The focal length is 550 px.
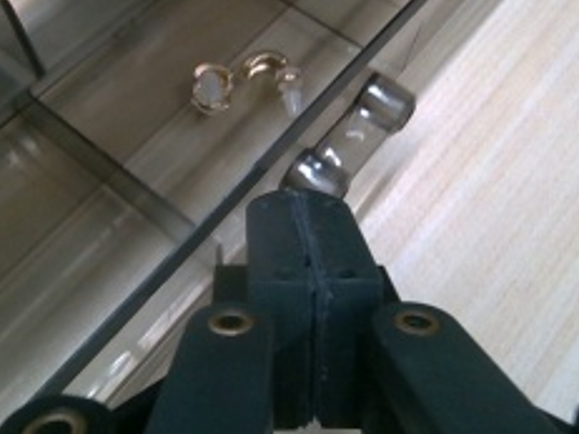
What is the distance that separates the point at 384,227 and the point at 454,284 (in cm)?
2.0

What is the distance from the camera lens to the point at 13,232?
11.8cm

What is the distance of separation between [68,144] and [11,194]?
0.71 inches

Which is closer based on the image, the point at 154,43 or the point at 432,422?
the point at 432,422

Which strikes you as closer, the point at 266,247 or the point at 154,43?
the point at 266,247

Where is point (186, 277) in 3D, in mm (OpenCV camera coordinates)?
(-23, 13, 119)

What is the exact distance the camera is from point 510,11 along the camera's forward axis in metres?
0.16

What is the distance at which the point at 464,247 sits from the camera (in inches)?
5.09

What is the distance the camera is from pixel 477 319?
12.3cm

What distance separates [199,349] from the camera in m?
0.06

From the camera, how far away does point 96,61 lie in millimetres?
139

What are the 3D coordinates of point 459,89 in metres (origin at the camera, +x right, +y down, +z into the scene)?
(0.045, -0.034, 0.148)

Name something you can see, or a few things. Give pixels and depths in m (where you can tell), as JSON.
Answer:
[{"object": "small gold hook", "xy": [261, 63], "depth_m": 0.144}, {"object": "small clear latch", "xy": [349, 136]}]

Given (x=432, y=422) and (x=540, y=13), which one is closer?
(x=432, y=422)

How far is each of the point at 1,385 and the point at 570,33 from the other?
171 millimetres

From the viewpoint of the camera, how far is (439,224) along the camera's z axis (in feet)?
0.43

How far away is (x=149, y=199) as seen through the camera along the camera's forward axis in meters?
0.12

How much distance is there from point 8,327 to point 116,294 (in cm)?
2.3
